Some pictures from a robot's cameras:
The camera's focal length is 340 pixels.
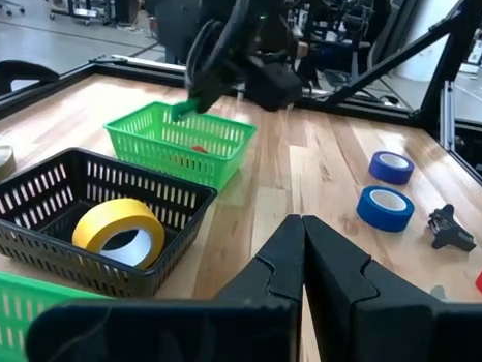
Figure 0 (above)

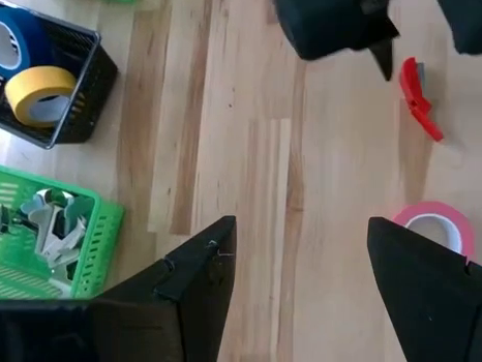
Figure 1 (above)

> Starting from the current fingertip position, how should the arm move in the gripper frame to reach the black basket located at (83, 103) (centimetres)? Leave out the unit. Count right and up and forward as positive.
-18.7, 1.5, 21.9
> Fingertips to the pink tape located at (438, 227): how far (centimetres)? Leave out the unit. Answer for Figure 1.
20.8
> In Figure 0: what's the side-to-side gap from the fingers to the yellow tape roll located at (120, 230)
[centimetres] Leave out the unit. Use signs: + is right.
-12.5
